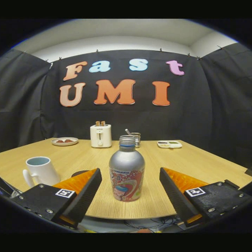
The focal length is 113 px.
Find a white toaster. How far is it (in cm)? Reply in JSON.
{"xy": [100, 136], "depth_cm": 73.8}
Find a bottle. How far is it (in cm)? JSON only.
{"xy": [126, 171], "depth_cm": 19.3}
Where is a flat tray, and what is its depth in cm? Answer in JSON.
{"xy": [169, 144], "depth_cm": 74.7}
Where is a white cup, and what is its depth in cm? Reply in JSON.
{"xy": [40, 170], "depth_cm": 20.0}
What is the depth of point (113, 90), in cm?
92.9
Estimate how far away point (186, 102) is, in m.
0.885
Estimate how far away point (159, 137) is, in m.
0.948
